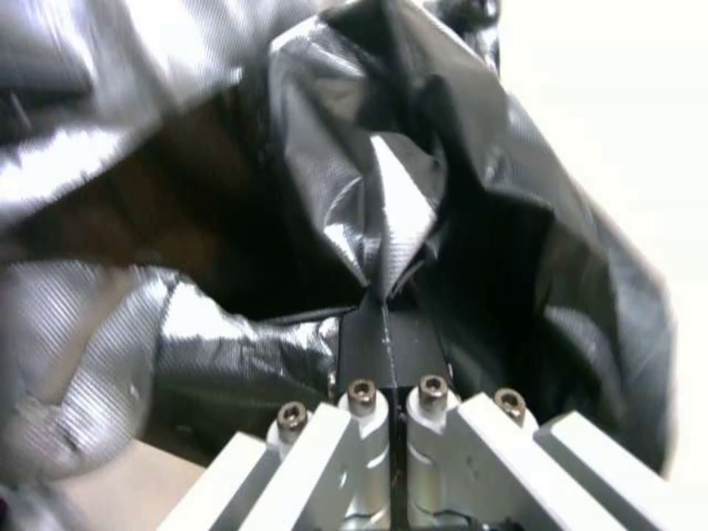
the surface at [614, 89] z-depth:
21 centimetres.
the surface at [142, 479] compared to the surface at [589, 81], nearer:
The surface at [589, 81].
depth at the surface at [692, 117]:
19 centimetres.
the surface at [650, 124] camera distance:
20 centimetres.
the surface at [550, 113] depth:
22 centimetres.
